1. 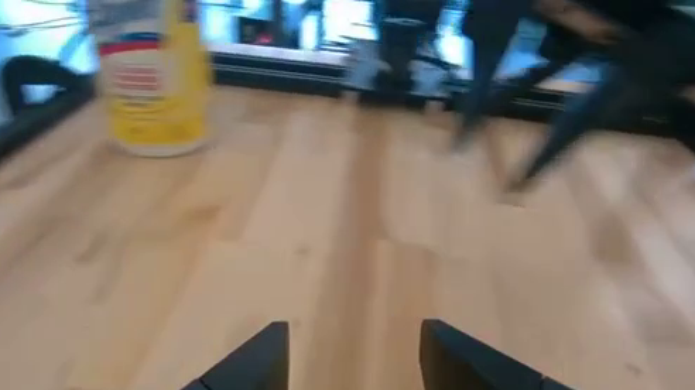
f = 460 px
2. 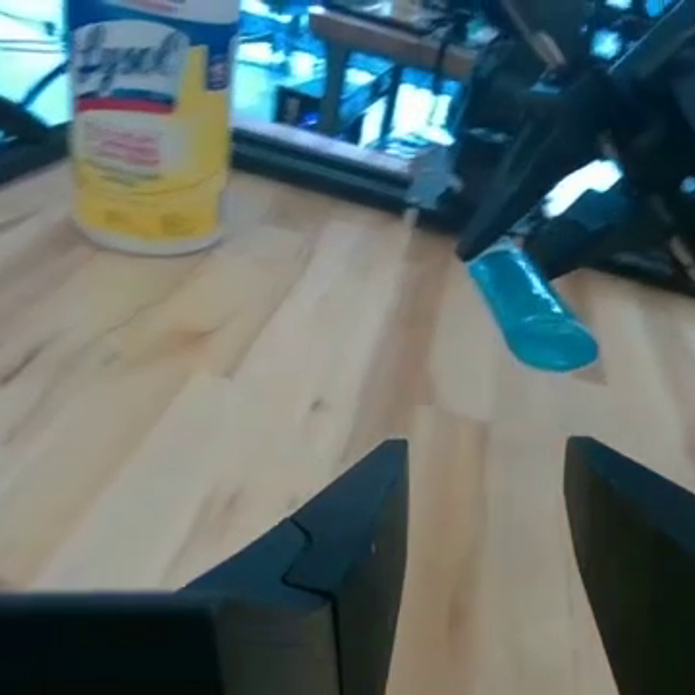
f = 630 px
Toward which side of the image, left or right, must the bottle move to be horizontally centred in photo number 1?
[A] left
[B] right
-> B
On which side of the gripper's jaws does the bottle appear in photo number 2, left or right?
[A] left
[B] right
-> A
